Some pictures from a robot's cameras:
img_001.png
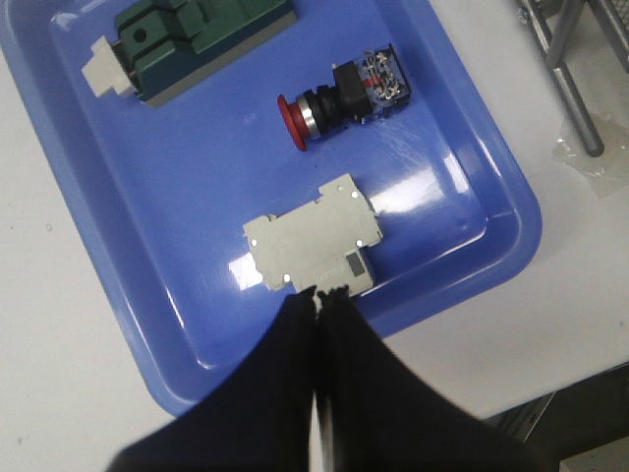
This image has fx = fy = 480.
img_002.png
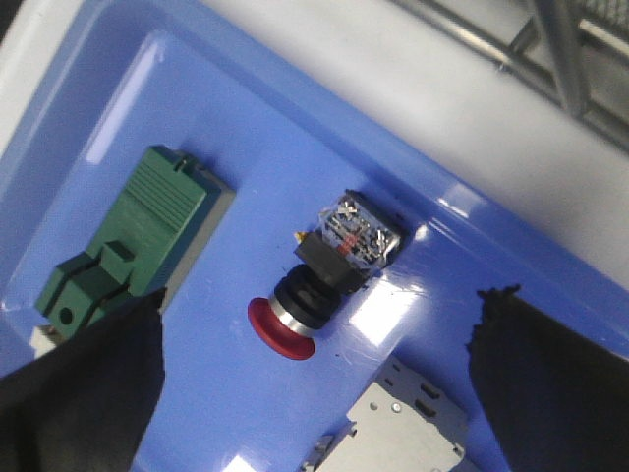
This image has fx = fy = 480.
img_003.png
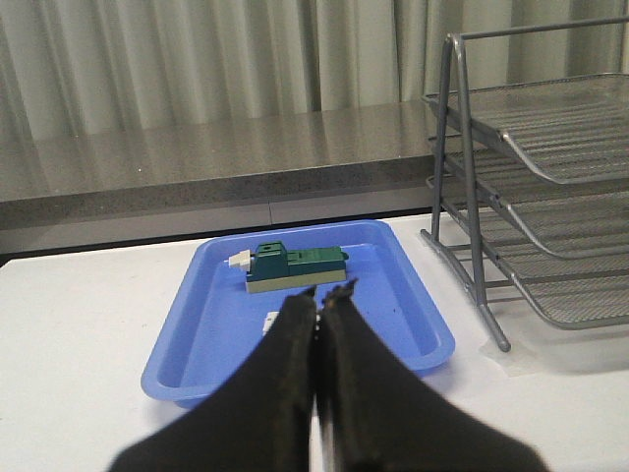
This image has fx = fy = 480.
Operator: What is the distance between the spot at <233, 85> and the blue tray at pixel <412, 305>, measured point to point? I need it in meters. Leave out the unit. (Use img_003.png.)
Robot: 0.953
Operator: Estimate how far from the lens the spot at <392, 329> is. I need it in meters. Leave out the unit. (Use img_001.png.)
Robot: 0.284
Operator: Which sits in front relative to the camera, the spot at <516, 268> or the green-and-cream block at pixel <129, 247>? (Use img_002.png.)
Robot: spot at <516, 268>
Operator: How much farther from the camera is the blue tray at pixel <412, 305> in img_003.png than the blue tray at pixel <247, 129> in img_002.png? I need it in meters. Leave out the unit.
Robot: 0.217
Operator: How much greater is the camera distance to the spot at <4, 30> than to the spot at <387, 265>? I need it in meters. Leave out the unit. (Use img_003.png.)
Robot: 0.593
